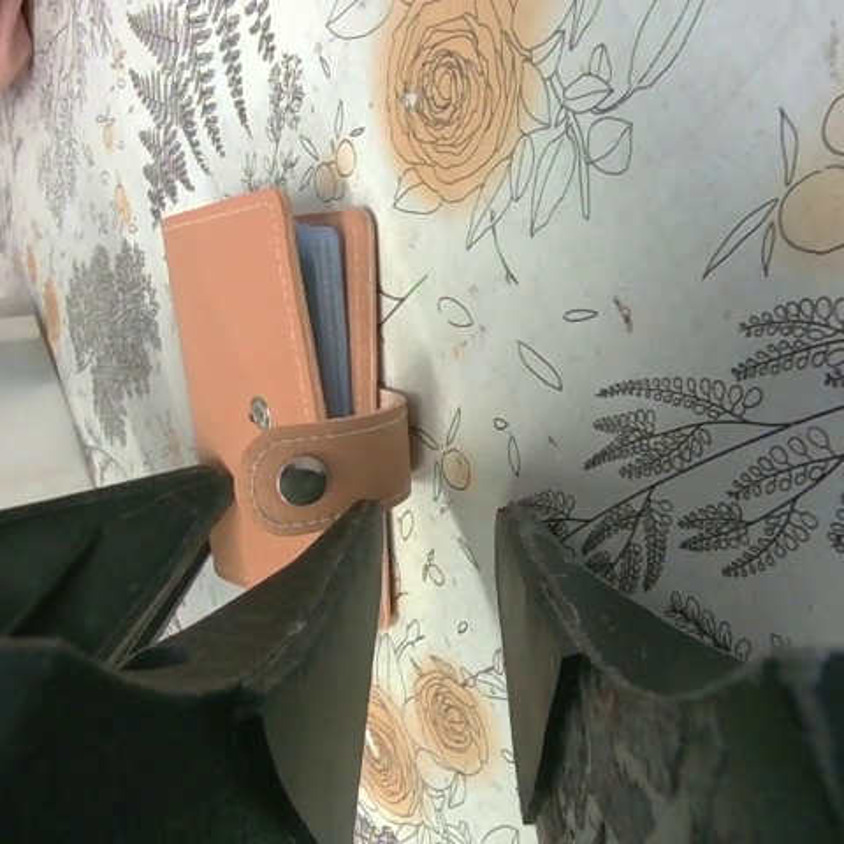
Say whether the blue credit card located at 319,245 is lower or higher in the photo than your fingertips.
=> higher
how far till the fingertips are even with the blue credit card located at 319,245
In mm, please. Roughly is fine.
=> 63
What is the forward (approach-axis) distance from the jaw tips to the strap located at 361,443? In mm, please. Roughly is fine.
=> 18
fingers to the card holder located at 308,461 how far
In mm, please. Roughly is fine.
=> 29
